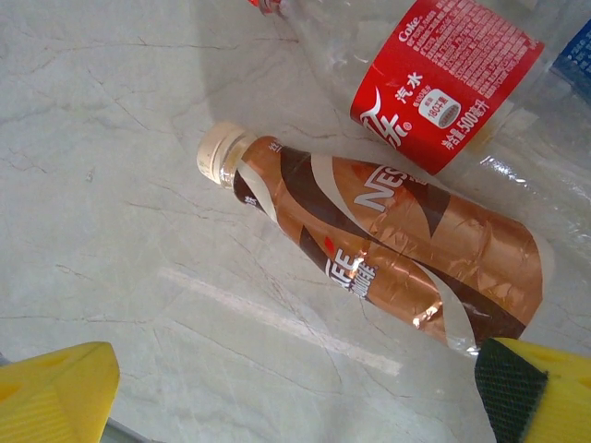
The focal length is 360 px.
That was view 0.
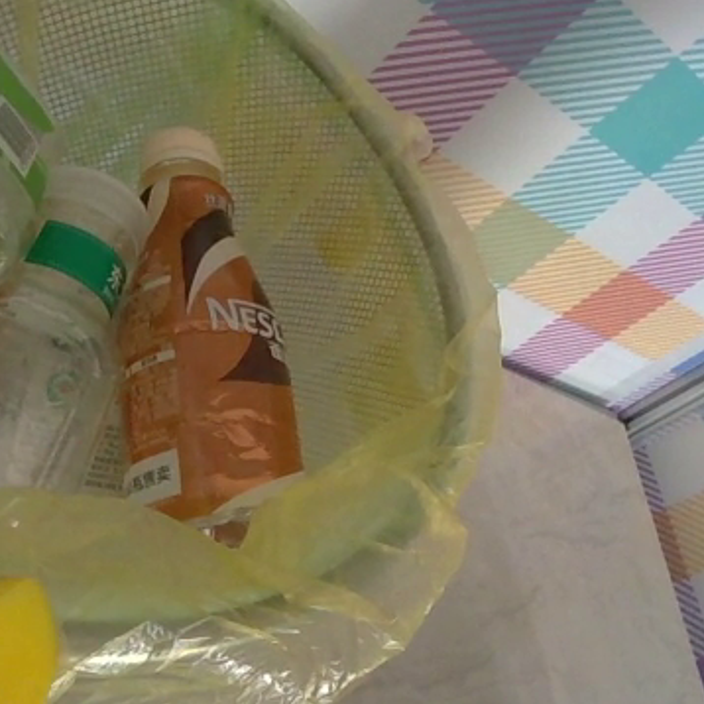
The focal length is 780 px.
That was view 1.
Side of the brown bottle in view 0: right.
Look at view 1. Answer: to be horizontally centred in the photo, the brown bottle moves right.
